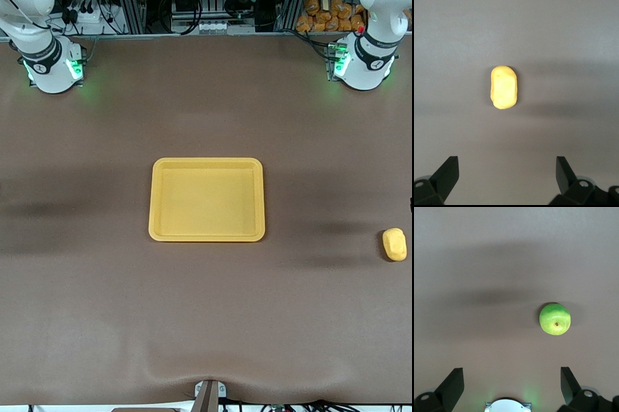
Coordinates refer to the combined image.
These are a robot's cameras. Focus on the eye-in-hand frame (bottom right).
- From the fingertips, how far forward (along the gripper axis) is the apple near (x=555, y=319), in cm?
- 25.0 centimeters along the approach axis.
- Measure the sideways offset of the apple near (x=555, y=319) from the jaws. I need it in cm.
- It comes to 9.3 centimeters right.
